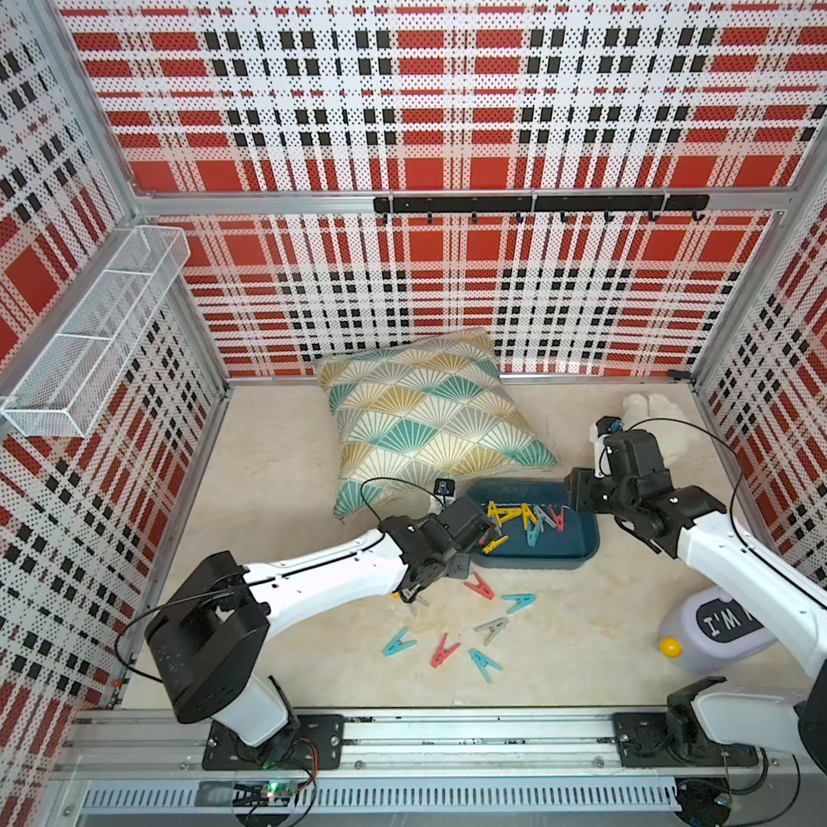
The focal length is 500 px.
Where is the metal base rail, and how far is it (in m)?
(402, 770), 0.736 m
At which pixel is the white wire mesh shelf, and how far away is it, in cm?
(69, 386), 70.6 cm
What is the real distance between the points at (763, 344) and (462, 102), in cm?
76.1
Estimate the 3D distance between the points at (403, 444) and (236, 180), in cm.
56.0
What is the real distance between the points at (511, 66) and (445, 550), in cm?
72.8
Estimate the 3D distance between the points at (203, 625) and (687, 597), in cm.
69.6
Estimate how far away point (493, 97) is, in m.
0.80
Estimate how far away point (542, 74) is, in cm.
77.6
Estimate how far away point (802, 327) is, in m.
0.94
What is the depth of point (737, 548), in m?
0.53
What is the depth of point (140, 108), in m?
0.81
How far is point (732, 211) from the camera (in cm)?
96.1
